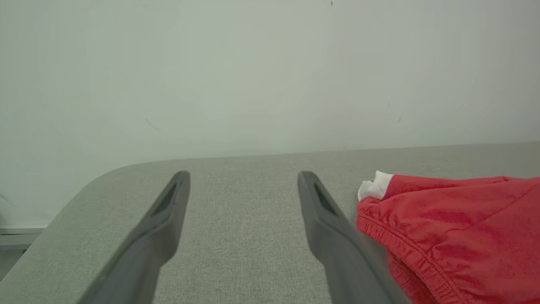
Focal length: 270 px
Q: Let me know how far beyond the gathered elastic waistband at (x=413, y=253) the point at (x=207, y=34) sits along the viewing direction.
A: My estimate is 285 mm.
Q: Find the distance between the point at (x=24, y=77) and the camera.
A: Close to 505 mm.
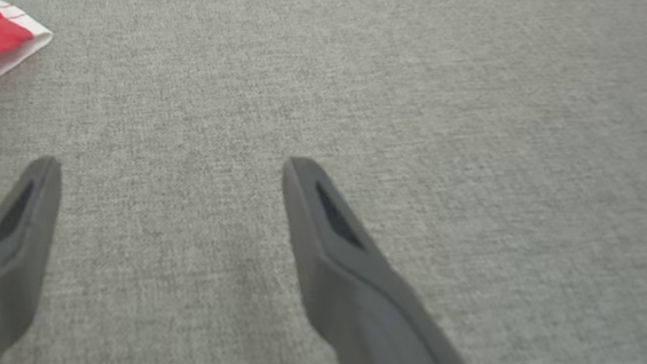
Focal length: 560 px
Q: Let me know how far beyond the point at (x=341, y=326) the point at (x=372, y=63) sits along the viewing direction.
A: My estimate is 95 mm.
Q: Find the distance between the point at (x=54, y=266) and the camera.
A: Close to 116 mm.
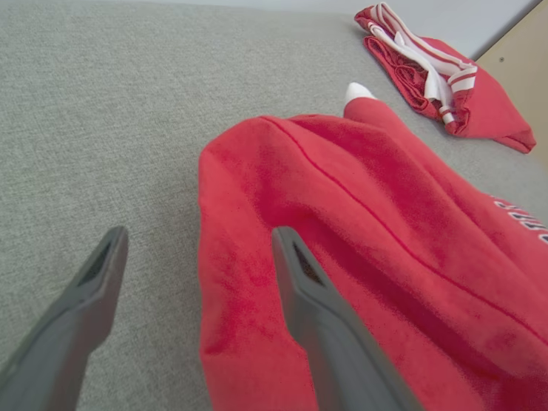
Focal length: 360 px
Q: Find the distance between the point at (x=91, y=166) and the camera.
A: Close to 149 mm.
